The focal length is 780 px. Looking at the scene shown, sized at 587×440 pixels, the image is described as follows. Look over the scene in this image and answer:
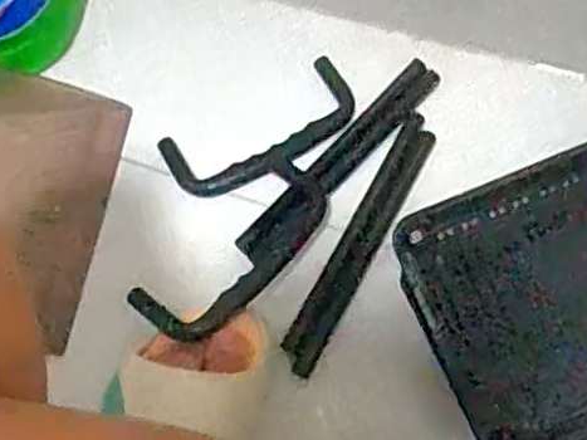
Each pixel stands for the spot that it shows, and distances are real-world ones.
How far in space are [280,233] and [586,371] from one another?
29.1 centimetres

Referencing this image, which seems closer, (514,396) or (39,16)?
(514,396)

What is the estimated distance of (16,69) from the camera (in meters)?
0.79

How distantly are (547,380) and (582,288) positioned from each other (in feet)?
0.28

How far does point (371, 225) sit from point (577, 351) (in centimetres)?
21.2

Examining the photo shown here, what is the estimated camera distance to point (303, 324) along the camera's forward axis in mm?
694

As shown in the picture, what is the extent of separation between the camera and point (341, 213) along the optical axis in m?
0.73

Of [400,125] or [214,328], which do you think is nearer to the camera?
[214,328]

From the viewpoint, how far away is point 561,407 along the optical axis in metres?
0.63

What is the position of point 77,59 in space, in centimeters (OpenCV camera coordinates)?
(-22.5, -16.7, 82.3)

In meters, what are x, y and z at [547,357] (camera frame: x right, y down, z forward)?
(0.213, 0.116, 0.648)

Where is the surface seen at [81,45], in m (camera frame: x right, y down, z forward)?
(-0.224, -0.184, 0.836)

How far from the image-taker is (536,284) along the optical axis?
65.7 centimetres

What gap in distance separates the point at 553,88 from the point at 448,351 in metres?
0.28

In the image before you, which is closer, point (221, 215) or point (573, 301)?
point (573, 301)

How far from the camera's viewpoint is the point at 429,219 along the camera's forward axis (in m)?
0.65

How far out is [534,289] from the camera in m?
0.66

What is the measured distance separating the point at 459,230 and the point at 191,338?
0.801ft

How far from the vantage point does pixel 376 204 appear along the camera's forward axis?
0.73 metres

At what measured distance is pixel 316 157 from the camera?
0.76 meters

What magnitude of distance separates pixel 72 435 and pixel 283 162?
1.588 feet
